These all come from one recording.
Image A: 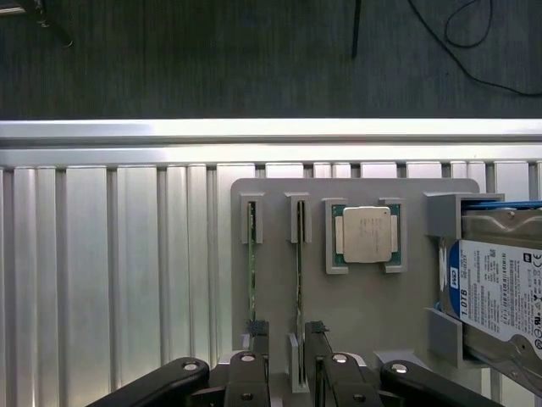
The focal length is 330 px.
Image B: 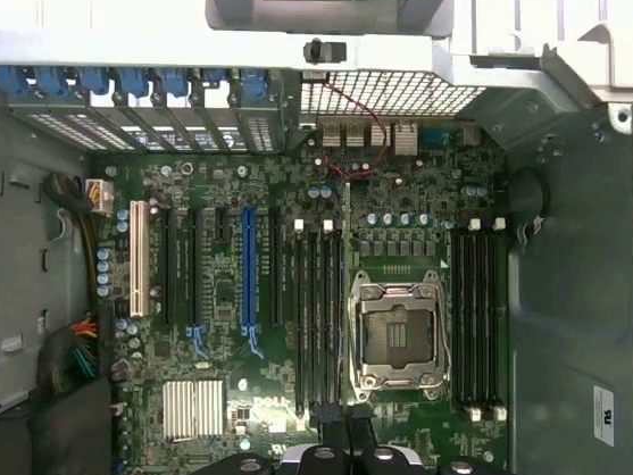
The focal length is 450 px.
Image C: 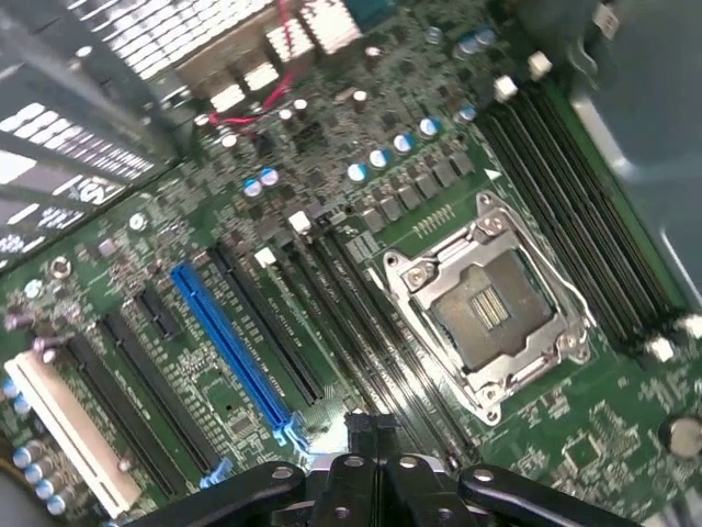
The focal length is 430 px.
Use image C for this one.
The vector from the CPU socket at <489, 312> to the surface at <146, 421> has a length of 7.0 inches.
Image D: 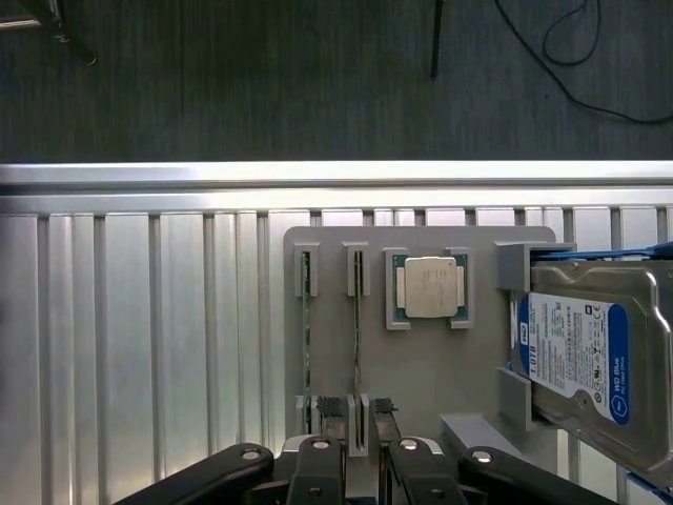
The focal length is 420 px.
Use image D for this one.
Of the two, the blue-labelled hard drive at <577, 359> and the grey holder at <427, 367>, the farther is the grey holder.
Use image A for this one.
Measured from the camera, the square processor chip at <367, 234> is 10.1 inches away.
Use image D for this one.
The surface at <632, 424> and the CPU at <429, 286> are 5.5 inches apart.
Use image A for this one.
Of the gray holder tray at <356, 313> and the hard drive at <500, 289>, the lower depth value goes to the hard drive.
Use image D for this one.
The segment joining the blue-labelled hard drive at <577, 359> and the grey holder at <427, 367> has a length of 4.1 inches.
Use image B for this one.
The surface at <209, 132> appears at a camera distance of 11.7 inches.
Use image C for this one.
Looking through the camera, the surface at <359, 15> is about 8.0 inches away.
